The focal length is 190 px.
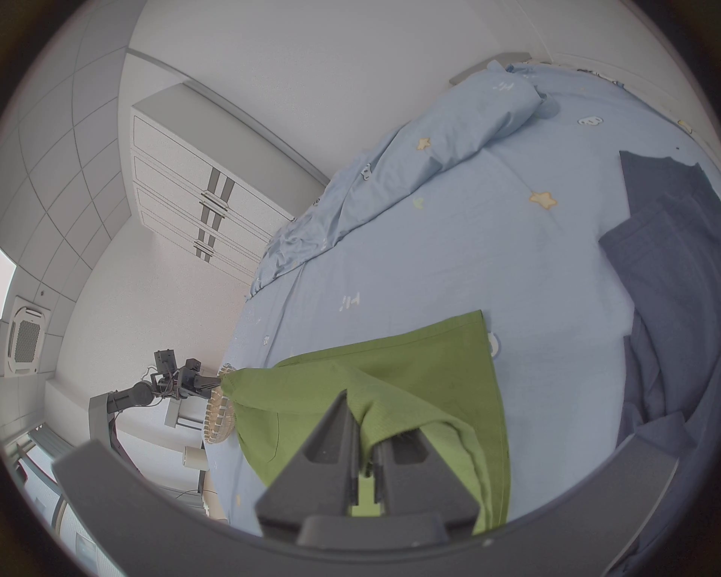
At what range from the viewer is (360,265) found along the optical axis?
0.394 metres

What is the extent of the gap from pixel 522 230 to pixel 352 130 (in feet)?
4.632

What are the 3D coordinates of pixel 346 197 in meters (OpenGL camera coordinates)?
(-0.036, 0.253, -0.505)

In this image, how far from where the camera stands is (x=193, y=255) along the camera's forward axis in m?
1.898

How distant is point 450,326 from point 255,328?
78.7cm

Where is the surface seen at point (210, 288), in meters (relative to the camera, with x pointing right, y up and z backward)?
(-2.096, 0.009, -2.316)

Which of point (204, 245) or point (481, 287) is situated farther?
point (204, 245)

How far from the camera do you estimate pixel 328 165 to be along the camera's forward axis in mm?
1385

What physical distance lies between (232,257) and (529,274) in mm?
2273

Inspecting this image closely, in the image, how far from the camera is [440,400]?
0.496ft

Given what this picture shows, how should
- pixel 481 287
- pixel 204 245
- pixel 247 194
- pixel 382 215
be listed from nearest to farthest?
1. pixel 481 287
2. pixel 382 215
3. pixel 247 194
4. pixel 204 245

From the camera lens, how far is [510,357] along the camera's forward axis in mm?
142

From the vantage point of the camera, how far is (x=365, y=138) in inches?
45.50

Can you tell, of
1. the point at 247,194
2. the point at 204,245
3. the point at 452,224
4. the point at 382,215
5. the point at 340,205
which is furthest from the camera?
the point at 204,245

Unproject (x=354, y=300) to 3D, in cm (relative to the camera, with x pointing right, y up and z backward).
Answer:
(-1.0, -2.0, -35.1)

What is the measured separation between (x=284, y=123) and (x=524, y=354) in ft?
5.681

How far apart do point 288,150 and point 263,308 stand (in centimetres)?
126.9

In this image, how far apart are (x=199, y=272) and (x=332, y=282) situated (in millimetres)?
2601

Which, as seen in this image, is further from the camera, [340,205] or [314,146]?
[314,146]

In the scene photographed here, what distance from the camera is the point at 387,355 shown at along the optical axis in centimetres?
22.2

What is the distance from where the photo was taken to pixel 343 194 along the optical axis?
540mm

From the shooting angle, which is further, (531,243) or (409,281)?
(409,281)

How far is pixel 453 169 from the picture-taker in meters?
0.325
